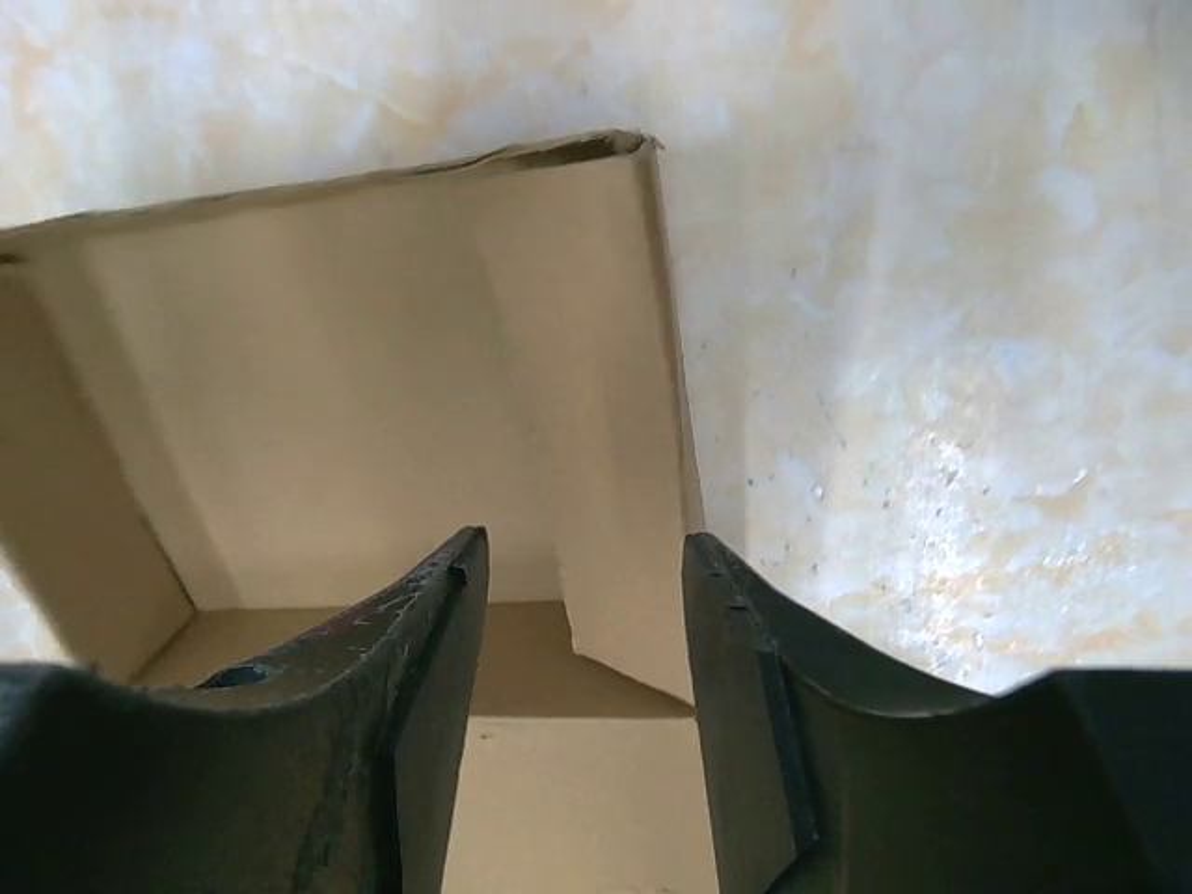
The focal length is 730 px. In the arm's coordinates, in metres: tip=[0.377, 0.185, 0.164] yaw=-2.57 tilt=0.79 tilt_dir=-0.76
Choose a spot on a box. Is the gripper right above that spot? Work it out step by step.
Box: pixel (267, 390)
Spot straight below the gripper: (669, 463)
Error right in the image ≈ -0.159 m
Error up in the image ≈ 0.028 m
Image right, in the arm's axes = (cos(yaw), sin(yaw)) = (cos(-2.57), sin(-2.57)) = (-0.841, -0.541)
Image up, in the arm's axes = (-sin(yaw), cos(yaw)) = (0.541, -0.841)
Move = error right · image right + error up · image up = -0.159 · (-0.841, -0.541) + 0.028 · (0.541, -0.841) = (0.149, 0.062) m
New position = tip + move = (0.377, 0.185) + (0.149, 0.062) = (0.526, 0.247) m
Distance to move = √(0.149² + 0.062²) = 0.161 m
Lined up (within 0.02 m)? 0.161 ≥ 0.02, so no
